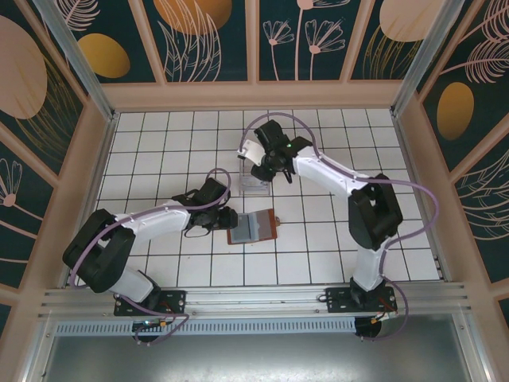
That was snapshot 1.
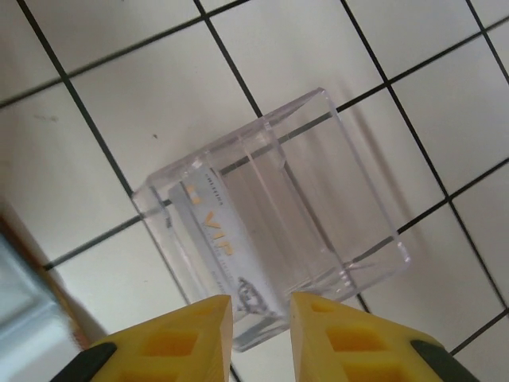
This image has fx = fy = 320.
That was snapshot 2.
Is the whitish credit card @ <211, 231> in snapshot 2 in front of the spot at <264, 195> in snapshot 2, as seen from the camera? yes
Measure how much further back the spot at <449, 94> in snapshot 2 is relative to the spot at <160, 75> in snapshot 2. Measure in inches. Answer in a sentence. I'd say 1.5 in.
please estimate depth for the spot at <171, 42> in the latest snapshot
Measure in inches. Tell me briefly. 8.2 in, roughly.
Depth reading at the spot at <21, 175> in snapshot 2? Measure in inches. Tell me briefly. Maybe 7.4 in.
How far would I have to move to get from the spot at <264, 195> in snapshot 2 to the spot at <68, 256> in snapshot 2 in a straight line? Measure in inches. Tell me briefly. Looks like 5.0 in.
